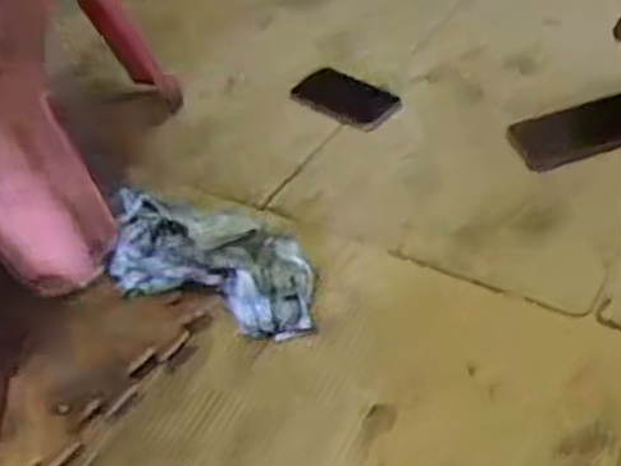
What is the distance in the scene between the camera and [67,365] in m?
0.71

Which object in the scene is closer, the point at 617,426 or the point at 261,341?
the point at 617,426

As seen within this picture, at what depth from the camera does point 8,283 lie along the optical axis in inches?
29.71

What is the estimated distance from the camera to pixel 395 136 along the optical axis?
34.06 inches

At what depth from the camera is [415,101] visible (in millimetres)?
899

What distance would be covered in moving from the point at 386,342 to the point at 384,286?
0.218ft

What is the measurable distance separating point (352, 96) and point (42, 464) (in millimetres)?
506

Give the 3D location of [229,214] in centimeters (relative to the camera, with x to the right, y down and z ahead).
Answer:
(-8.0, -1.9, 82.3)

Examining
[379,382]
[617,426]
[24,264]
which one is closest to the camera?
[617,426]

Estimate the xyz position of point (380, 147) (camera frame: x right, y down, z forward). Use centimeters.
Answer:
(8.0, -9.5, 85.3)

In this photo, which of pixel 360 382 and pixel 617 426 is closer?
pixel 617 426

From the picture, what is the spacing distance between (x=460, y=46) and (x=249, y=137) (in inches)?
11.89

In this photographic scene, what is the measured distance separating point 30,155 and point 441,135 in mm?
412

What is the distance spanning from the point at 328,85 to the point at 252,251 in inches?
10.74

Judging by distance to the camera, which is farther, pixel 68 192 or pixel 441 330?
pixel 68 192

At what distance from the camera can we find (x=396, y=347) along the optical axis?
26.19 inches

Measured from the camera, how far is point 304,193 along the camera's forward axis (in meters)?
0.83

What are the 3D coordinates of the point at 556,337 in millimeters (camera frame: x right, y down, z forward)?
(212, 90, 632)

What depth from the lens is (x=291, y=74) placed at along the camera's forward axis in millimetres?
1012

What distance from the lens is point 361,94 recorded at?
0.92 metres

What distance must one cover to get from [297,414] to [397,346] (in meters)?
0.10

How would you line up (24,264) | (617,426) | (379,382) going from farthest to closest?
(24,264) > (379,382) > (617,426)

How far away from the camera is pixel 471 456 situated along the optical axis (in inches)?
22.79
